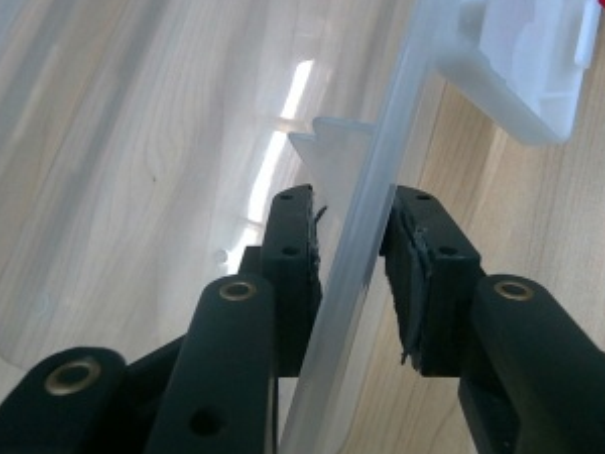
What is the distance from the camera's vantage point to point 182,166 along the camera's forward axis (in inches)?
7.96

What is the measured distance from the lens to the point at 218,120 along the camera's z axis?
0.20 metres

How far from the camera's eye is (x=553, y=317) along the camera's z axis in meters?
0.07

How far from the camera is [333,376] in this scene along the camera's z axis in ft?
0.27

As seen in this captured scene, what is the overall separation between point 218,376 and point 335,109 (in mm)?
153

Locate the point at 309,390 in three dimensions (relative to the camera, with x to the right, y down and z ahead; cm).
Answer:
(0.1, 3.1, 8.2)

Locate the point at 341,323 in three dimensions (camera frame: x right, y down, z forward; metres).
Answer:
(0.008, 0.019, 0.085)

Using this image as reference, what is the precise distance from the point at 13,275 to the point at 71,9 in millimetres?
149

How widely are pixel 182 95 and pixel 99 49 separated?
61 millimetres

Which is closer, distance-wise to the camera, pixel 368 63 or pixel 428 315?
pixel 428 315

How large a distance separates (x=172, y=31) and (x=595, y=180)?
0.673 feet

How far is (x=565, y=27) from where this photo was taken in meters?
0.12

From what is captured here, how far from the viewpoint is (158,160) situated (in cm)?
20.6

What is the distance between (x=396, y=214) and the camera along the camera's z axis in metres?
0.10

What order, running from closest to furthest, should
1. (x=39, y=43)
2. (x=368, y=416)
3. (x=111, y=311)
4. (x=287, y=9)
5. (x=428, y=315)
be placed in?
(x=428, y=315), (x=368, y=416), (x=111, y=311), (x=287, y=9), (x=39, y=43)

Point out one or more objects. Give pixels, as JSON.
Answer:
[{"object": "white latch", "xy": [525, 49]}]

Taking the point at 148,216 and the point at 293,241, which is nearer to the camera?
the point at 293,241

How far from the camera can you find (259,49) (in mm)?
210
